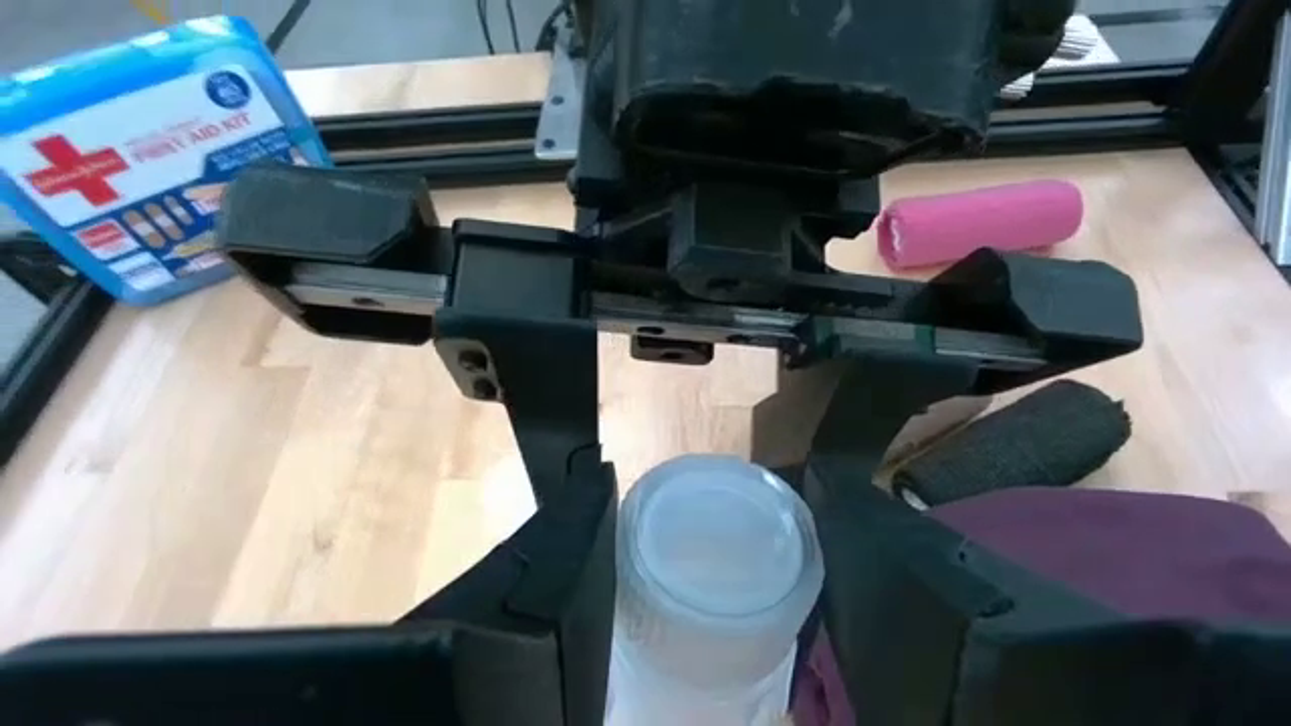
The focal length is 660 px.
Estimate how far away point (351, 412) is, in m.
0.365
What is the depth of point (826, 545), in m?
0.092
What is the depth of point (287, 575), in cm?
31.3
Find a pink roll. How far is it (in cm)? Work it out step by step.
Position in the image: (1023, 214)
Opposite edges: (878, 237), (1081, 208)
Span in the image = sqrt((1081 - 878)^2 + (237 - 208)^2) = 205 px
True span: about 11.3 cm
Depth = focal length * true span / span in the image = 660 * 11.3 / 205 = 36.4 cm
